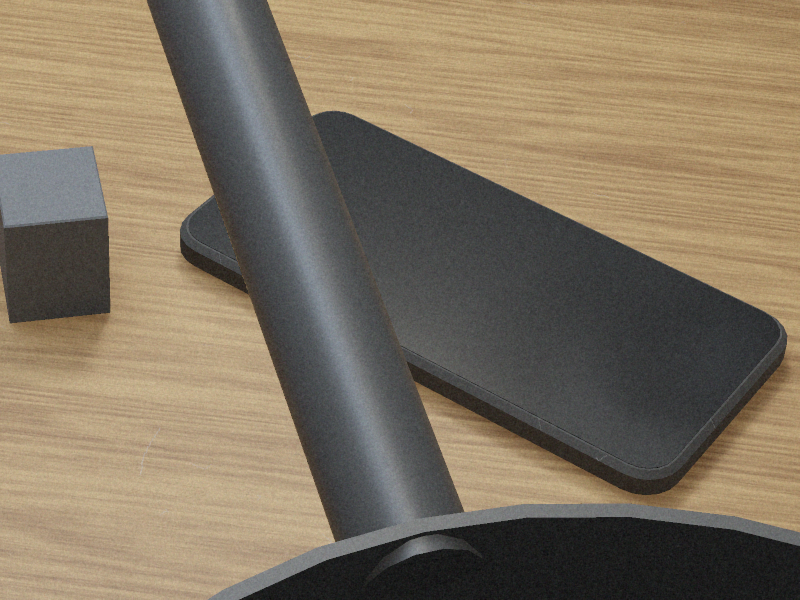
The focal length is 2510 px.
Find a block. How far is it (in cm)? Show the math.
Position in the image: (53, 235)
Edge pixels: (45, 150), (60, 317)
Span in pixels = sqrt((60 - 45)**2 + (317 - 150)**2) = 168 px
Physical span ~ 4.0 cm
Depth = focal length * physical span / span in pixels = 2510 * 4.0 / 168 = 59.8 cm
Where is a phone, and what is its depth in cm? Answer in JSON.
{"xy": [535, 312], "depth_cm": 59.9}
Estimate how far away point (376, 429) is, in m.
0.412
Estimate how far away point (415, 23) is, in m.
0.697
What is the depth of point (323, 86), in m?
0.673
